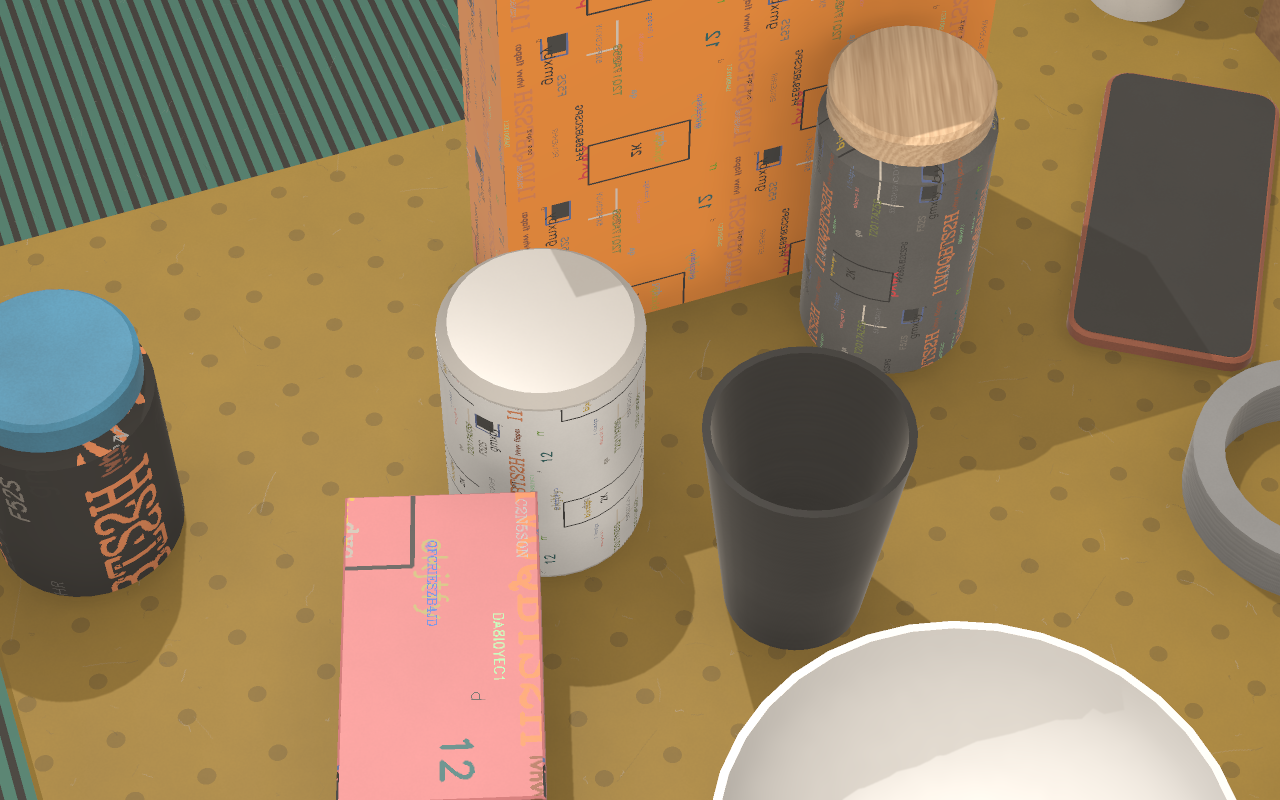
Seen from the camera, the jar @ 898,196 lies at a depth of 90.1 centimetres.
The can @ 548,396 has a depth from the camera of 84.2 centimetres.
The z-distance from the camera to the spot at 803,185 is 98.0 centimetres.
Judging by eye, the phone @ 1176,223 is 103.1 centimetres from the camera.
Judging by eye, the spot at 350,597 is 83.0 centimetres from the camera.
A string stretched from the phone @ 1176,223 to the can @ 548,396 would measure 32.6 centimetres.
The z-distance from the camera to the spot at 1173,500 is 95.2 centimetres.
